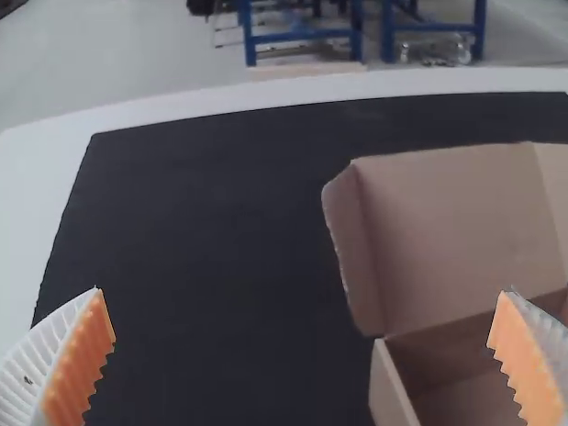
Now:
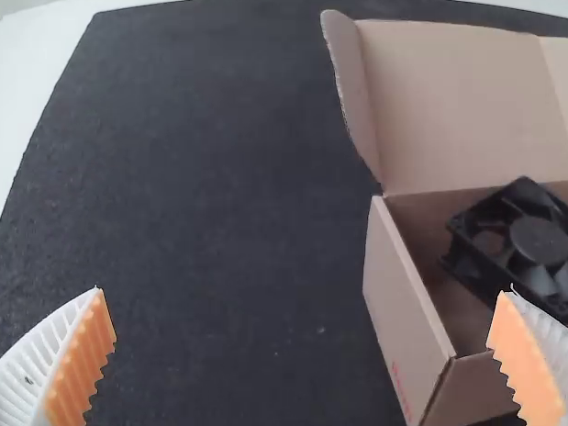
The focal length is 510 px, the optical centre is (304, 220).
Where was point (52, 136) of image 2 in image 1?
[67, 266]
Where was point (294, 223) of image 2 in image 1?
[300, 347]
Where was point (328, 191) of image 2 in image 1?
[329, 314]
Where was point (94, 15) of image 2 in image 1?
[92, 136]
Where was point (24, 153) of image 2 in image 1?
[41, 284]
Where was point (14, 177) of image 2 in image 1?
[34, 306]
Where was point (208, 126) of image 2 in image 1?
[214, 256]
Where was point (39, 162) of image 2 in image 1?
[58, 292]
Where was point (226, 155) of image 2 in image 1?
[233, 285]
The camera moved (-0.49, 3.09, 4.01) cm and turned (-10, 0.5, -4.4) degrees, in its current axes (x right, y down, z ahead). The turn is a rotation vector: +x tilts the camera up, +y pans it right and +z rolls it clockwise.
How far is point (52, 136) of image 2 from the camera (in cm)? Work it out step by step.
Same point in image 1: (67, 266)
Lens distortion: too large to triangulate
Depth: about 47.9 cm
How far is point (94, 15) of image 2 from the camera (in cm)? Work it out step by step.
Same point in image 1: (92, 136)
Lens distortion: too large to triangulate
Depth: about 70.1 cm
